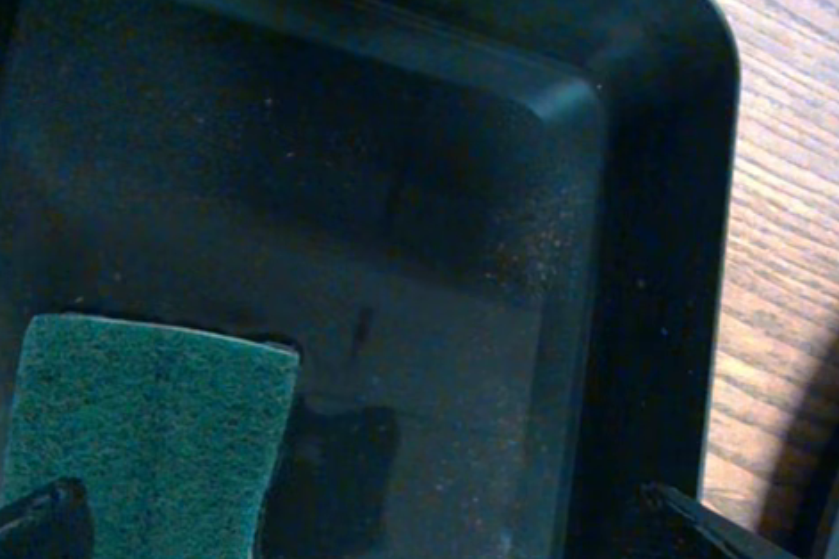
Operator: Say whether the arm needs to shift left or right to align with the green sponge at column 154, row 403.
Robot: left
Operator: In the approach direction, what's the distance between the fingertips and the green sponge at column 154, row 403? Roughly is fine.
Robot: approx. 3 cm
